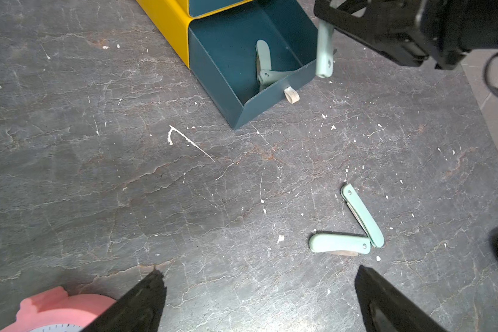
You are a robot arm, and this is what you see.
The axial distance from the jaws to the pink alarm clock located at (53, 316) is 2.4 cm.
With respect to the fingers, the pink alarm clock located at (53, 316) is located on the left.
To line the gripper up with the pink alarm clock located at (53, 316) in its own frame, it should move 15.4 cm to the left and 6.9 cm down.
